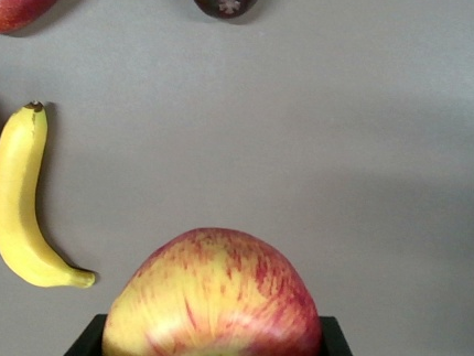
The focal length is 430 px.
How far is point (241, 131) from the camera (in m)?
0.41
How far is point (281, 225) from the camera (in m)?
0.42
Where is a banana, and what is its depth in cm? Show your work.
Location: (29, 256)
Opposite edges: (4, 127), (52, 285)
Size in the image = √((52 - 4)² + (285 - 127)²) = 165 px
Real size ≈ 16.3 cm
Distance from the camera = focal length · real size / size in the image = 430 · 16.3 / 165 = 42.5 cm
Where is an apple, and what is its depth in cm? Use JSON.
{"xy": [212, 331], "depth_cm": 11.7}
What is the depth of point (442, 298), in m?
0.43
